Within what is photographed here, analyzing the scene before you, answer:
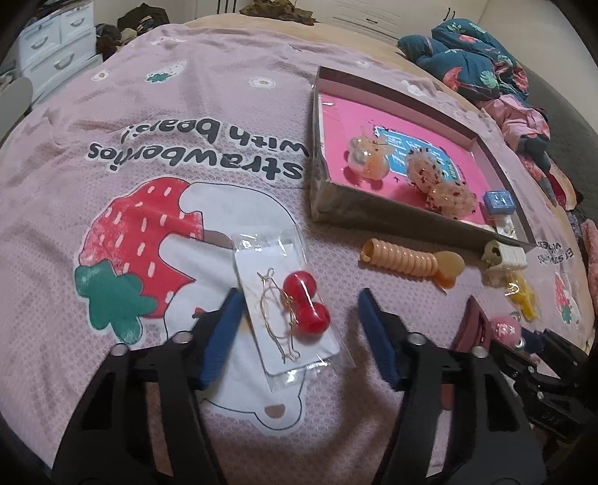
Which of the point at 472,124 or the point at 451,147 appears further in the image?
the point at 472,124

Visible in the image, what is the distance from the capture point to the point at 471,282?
16.4 centimetres

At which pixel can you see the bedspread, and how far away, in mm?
(168,111), 176 mm

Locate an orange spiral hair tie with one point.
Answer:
(407,257)

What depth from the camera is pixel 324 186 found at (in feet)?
0.43

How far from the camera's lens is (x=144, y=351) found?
0.07 metres

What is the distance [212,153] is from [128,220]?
0.08 m

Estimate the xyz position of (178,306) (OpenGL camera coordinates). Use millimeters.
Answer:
(-63, -36, -105)

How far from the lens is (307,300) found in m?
0.11

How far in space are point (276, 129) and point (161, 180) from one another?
4.46 inches

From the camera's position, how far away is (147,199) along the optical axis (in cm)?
13.5

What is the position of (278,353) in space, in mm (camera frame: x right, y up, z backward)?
(-10, -58, -105)

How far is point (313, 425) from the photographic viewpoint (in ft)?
0.29

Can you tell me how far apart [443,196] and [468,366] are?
0.485 ft

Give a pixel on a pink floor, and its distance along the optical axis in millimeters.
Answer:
(394,189), 196 millimeters

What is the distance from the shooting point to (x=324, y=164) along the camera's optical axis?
0.14 metres

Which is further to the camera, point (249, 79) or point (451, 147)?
point (451, 147)

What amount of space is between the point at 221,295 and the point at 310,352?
5.6cm

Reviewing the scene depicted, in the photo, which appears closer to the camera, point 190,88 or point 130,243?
point 130,243

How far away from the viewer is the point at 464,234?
6.22 inches
